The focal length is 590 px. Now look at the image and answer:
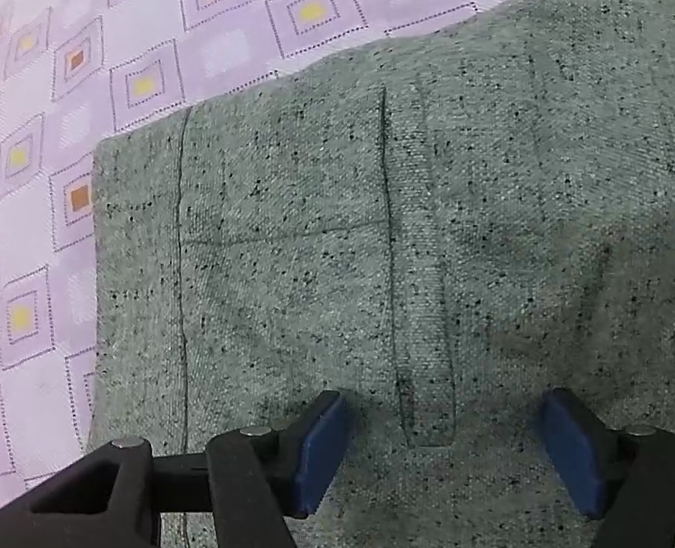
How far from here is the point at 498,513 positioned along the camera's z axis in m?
0.133

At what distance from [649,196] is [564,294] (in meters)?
0.035

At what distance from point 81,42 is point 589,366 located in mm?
295

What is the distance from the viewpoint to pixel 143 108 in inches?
9.42

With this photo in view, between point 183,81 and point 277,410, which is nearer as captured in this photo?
point 277,410

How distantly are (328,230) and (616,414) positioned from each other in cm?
8.7

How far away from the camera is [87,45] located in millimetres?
280

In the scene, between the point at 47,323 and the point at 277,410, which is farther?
the point at 47,323

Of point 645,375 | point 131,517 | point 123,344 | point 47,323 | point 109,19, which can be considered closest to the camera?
point 131,517

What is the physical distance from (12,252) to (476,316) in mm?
219

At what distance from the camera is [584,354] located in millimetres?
134

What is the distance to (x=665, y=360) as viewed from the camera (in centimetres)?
12.9

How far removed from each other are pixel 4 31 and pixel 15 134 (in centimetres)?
11.2

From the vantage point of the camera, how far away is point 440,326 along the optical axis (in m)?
0.140

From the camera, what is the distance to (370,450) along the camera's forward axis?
141 millimetres

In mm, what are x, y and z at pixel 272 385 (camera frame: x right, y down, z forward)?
(-17, 28, 149)

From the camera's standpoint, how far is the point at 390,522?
13.9 centimetres

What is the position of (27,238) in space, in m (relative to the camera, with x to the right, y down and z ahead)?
(-0.146, -0.016, 0.246)

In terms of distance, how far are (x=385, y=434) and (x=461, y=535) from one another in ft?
0.107

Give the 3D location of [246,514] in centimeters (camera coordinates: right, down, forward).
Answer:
(-1.4, 3.4, 7.7)

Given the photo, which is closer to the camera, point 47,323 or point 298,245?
point 298,245

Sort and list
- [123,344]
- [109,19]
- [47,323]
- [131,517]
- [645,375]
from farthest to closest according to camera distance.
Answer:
[109,19] → [47,323] → [123,344] → [645,375] → [131,517]

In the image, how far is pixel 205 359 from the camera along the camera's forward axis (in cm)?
15.7
